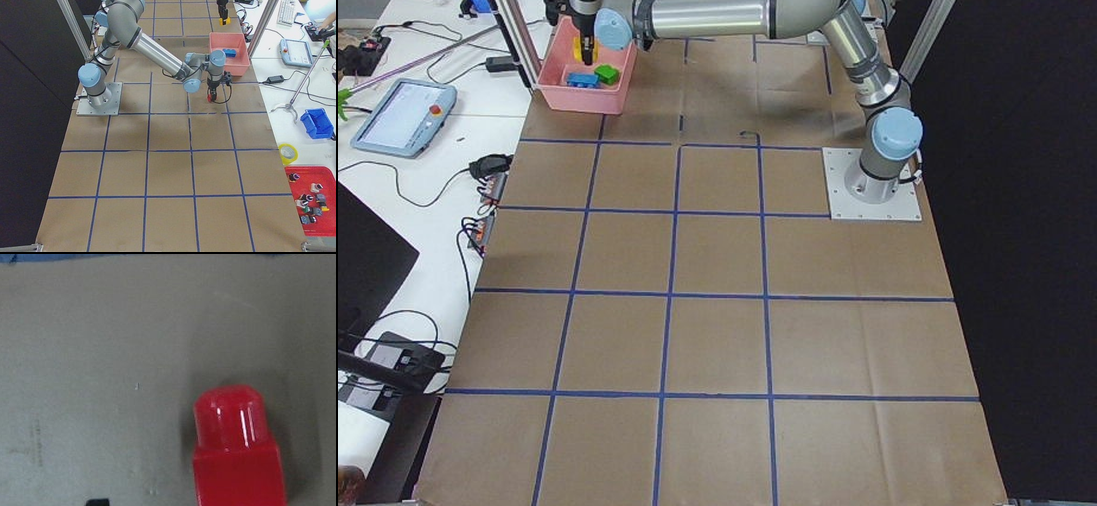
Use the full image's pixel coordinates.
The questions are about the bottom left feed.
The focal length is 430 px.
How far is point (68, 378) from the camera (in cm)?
18.3
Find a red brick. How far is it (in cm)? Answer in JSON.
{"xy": [238, 487], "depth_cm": 15.2}
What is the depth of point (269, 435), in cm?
16.3
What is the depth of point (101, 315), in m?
0.181
